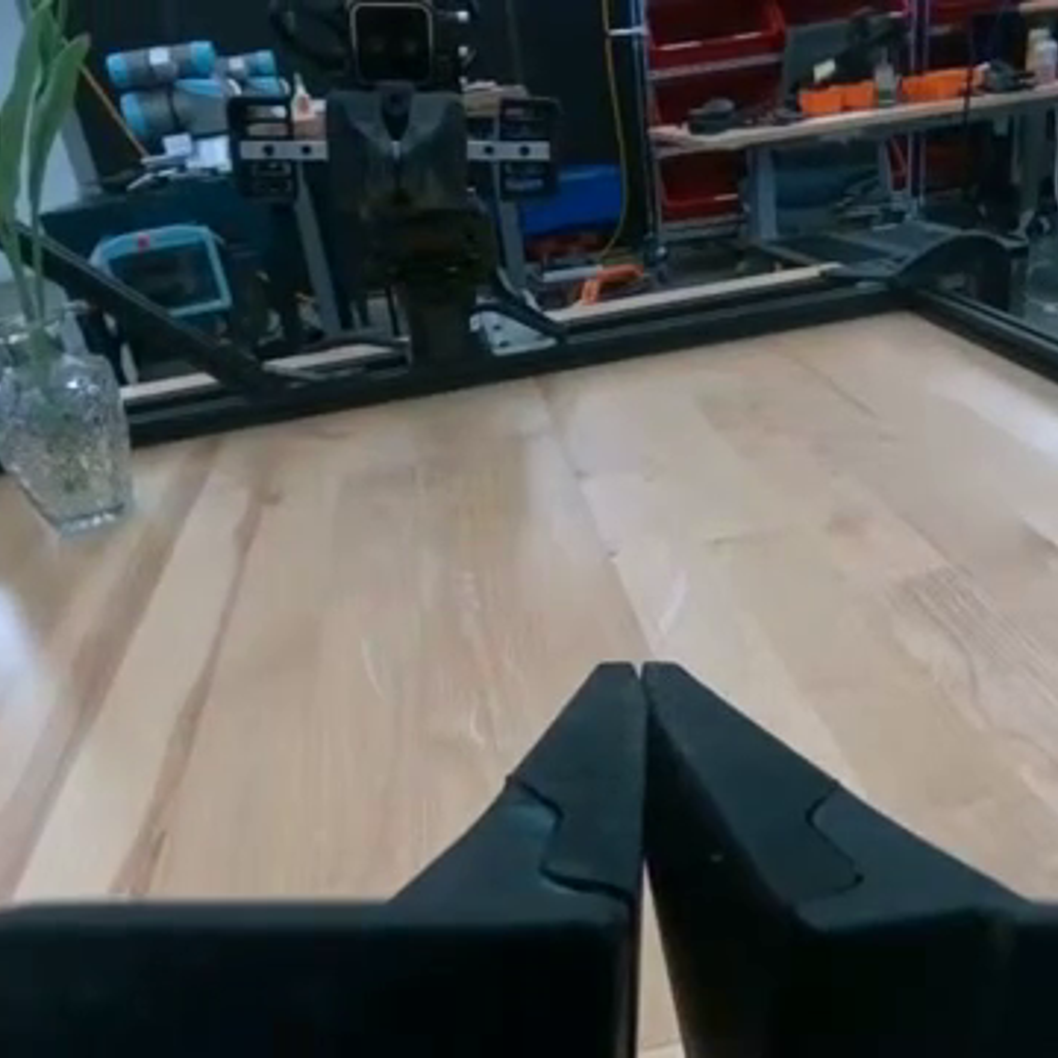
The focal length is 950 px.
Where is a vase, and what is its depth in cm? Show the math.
Position in the image: (51, 412)
Edges: (29, 327), (79, 530)
Size in the image = sqrt((79 - 29)^2 + (530 - 327)^2) = 209 px
Real size: about 12.4 cm
Distance = focal length * real size / size in the image = 950 * 12.4 / 209 = 56.4 cm
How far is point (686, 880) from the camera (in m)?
0.081
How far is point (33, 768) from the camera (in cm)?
37.8
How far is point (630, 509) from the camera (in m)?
0.511
